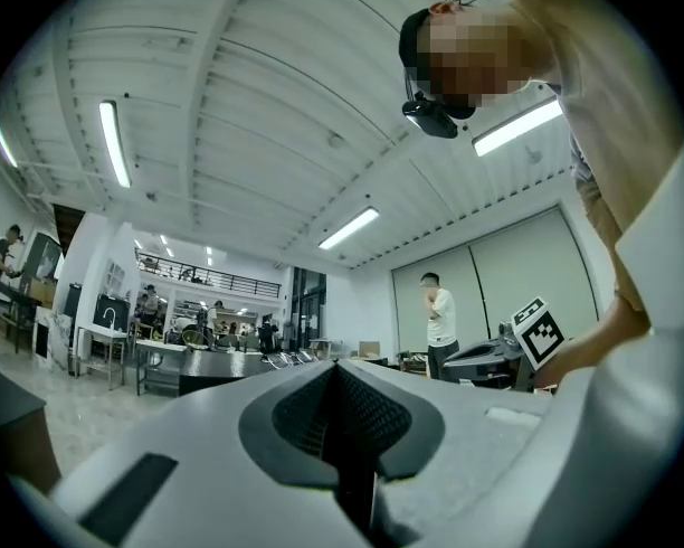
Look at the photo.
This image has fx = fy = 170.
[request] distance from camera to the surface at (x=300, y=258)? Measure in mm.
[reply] Around 3527 mm.
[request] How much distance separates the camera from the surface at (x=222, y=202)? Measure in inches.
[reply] Somewhere near 79 in.
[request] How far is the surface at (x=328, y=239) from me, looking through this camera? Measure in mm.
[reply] Somewhere near 2473 mm.
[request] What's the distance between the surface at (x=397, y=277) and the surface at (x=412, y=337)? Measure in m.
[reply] 1.28 m
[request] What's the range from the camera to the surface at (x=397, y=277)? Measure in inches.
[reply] 141 in or so.
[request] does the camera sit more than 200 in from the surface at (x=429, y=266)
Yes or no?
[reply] No
